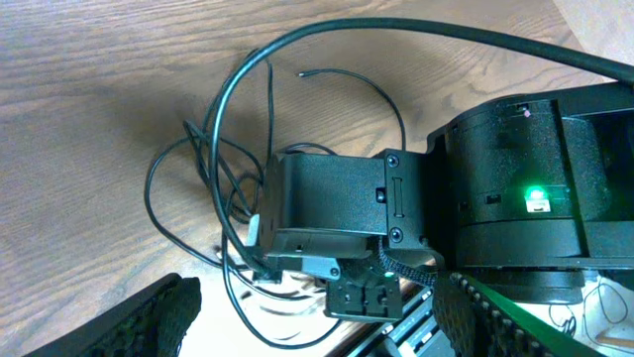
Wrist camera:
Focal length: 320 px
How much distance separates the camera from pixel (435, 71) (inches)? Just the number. 21.5
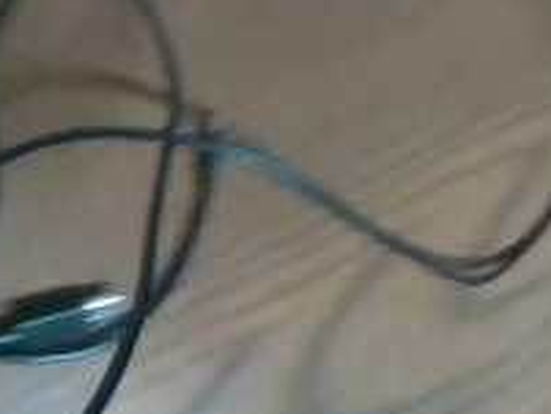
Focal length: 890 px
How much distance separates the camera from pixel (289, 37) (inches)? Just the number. 16.3
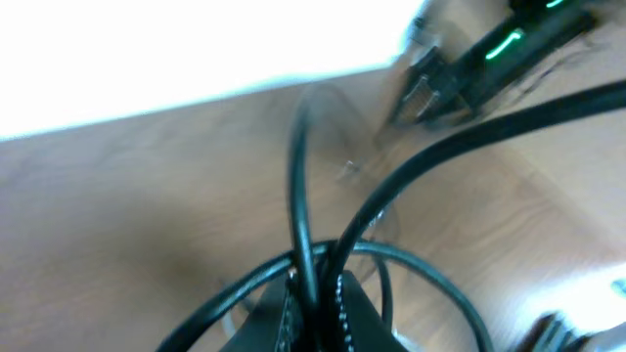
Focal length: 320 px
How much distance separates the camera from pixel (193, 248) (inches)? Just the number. 18.2
